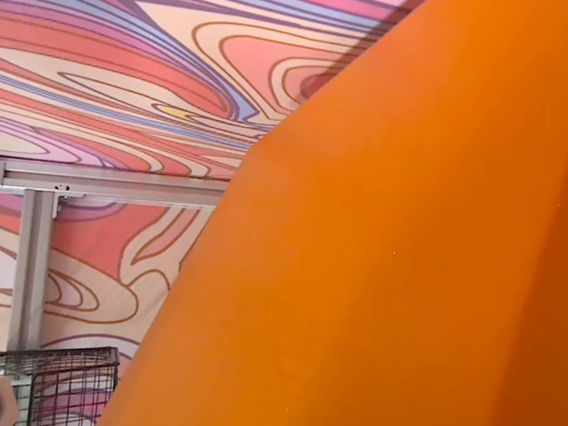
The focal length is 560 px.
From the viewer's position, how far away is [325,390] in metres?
0.111

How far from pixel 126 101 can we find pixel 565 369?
1.490ft

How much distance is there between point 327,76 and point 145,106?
0.195m

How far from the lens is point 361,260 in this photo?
12.5 cm

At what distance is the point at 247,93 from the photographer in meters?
0.412

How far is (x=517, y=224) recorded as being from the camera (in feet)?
0.257

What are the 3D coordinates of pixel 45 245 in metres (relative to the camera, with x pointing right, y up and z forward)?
(-0.262, -0.035, 0.769)

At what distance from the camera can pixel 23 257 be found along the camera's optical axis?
0.768 m

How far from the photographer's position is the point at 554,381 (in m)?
0.068

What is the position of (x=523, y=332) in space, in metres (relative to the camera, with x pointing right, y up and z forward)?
(0.032, -0.015, 0.069)

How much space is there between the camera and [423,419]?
7.9 centimetres

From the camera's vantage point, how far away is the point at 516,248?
7.6 cm

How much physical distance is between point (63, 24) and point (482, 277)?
1.067 feet

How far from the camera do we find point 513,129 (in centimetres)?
9.1

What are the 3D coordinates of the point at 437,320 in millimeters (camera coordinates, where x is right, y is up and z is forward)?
(25, -16, 87)
